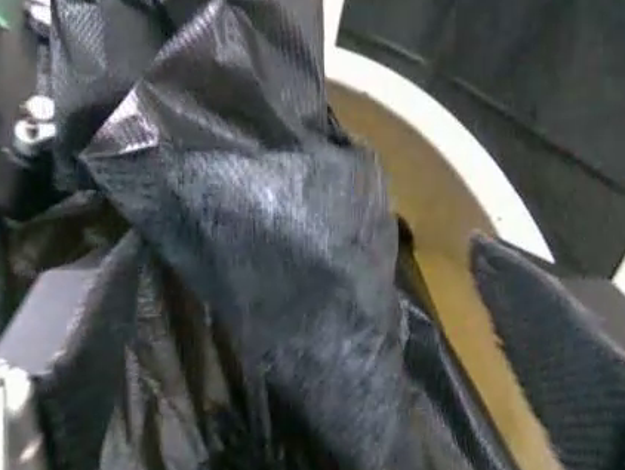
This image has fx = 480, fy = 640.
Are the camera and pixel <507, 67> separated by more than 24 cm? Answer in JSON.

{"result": true}

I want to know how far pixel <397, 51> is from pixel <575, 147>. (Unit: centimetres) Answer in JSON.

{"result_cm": 17.7}

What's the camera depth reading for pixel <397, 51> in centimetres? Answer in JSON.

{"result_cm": 51.4}

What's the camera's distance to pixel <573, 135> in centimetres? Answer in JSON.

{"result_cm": 44.6}

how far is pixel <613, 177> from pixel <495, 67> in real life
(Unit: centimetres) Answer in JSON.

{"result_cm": 12.0}

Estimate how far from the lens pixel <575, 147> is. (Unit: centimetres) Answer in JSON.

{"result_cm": 44.7}

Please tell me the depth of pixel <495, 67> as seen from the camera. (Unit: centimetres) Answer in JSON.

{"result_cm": 46.7}

